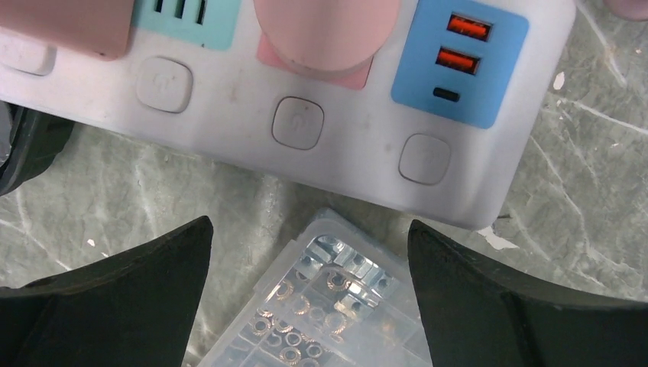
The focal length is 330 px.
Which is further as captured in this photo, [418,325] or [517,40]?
[418,325]

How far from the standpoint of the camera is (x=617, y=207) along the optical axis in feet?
0.584

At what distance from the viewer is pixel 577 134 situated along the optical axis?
0.169 metres

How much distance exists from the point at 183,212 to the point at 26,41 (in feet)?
0.333

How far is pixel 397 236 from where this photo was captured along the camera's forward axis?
183 mm

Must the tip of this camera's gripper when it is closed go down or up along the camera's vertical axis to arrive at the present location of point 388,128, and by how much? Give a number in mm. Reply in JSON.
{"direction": "up", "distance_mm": 35}

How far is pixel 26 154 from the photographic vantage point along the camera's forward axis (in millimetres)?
142

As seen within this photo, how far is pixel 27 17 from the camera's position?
82mm

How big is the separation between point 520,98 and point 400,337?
15.6 centimetres

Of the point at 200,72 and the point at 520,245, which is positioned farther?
the point at 520,245

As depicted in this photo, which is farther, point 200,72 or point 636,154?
point 636,154

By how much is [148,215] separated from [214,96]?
0.111 meters

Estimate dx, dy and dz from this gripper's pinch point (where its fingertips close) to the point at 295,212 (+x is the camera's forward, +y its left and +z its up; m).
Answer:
(0.031, 0.009, 0.003)

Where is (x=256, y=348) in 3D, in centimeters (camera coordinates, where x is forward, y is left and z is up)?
(20.1, 4.1, -10.0)

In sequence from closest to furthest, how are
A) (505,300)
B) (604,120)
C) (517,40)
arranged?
(505,300) → (517,40) → (604,120)

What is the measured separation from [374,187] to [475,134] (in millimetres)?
35

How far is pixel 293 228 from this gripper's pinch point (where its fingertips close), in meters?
0.036

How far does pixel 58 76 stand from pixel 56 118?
2.44 inches

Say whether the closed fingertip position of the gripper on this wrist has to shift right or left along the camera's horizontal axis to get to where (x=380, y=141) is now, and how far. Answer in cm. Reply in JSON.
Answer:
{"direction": "right", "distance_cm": 2.4}

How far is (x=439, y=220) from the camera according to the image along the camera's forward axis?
0.363 ft

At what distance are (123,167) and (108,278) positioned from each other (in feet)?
0.377

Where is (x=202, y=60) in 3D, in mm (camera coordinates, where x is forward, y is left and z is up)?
(100, 36, 38)

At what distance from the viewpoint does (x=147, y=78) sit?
3.94 inches

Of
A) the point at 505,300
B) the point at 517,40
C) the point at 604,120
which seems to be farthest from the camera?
the point at 604,120

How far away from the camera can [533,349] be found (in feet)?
0.198

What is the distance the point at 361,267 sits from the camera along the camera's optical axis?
0.188 metres

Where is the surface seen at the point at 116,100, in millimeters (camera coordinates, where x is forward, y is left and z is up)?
(103, 65, 27)
